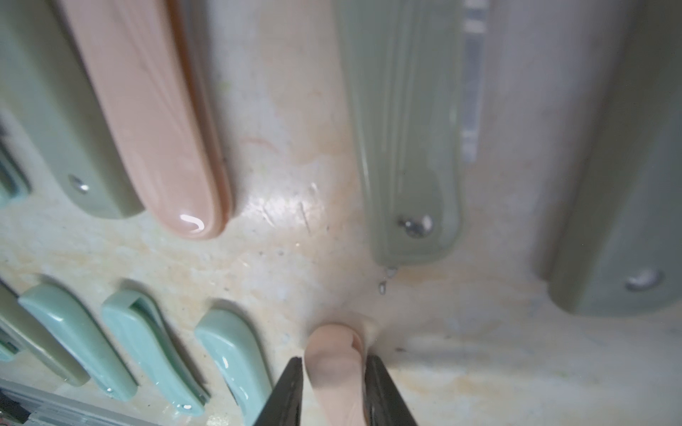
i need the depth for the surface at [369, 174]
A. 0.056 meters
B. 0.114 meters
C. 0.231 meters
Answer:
A
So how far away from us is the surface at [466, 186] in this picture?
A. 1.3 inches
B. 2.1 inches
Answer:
B
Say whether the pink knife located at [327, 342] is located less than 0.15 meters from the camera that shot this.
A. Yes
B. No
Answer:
A
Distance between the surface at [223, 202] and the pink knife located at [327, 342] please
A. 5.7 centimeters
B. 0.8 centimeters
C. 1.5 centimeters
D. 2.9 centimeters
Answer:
A
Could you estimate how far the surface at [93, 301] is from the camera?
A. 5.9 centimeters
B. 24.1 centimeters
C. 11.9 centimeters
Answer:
C
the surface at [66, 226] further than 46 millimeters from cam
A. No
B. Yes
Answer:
B
